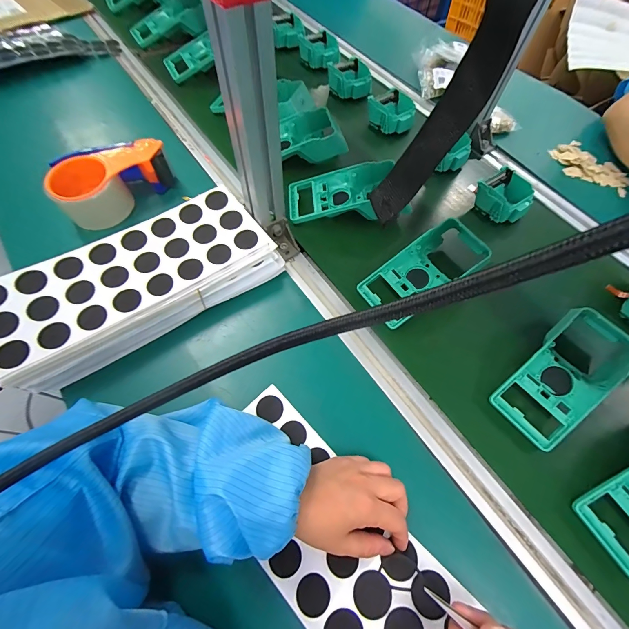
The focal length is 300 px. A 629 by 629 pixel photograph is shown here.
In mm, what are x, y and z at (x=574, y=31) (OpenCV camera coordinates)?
(902, -977, 1076)

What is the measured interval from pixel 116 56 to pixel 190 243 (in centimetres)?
60.2

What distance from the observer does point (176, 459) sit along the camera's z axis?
0.814 feet

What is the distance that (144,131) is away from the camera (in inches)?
32.38

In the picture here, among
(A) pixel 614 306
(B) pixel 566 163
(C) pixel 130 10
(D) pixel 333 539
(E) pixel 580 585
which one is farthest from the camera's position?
(C) pixel 130 10

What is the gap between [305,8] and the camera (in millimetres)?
1016

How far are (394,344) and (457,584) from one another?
248 mm

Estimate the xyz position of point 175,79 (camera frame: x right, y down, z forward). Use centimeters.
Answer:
(-27.5, -46.5, 62.7)

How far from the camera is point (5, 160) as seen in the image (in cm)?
54.3

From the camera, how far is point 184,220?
393 mm

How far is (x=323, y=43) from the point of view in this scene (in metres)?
0.710

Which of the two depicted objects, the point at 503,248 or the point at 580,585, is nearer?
the point at 580,585

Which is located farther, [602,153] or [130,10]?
[130,10]

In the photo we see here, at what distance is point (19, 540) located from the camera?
17.0 centimetres

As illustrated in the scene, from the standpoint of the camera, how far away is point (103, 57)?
2.205 feet

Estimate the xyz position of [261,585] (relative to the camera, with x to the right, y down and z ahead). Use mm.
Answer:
(-47, 247, 268)

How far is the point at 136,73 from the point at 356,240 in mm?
597

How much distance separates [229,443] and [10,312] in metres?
0.271

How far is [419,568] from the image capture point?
27.1 centimetres

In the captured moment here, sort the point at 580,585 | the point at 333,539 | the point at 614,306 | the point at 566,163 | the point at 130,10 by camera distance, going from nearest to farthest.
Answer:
the point at 333,539
the point at 580,585
the point at 614,306
the point at 566,163
the point at 130,10

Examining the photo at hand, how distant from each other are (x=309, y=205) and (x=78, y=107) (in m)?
0.658

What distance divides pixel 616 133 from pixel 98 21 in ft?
3.747

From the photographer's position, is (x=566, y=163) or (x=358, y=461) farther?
(x=566, y=163)
